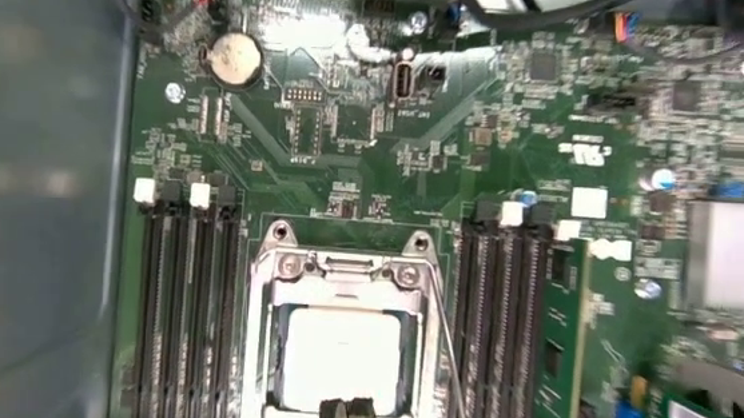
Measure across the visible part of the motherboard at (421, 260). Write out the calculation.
Actual size ≈ 23.9 cm
Edge pixels: (123, 243), (732, 279)
Size in the image = sqrt((732 - 123)^2 + (279 - 243)^2) = 610 px
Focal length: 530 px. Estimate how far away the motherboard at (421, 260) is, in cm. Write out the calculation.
Distance from the camera = focal length * actual size / size in the image = 530 * 23.9 / 610 = 20.8 cm
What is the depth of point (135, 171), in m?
0.212
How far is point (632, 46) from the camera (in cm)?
21.3
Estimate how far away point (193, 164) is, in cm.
21.3
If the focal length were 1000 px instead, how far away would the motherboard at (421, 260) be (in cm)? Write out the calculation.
Distance from the camera = focal length * actual size / size in the image = 1000 * 23.9 / 610 = 39.2 cm
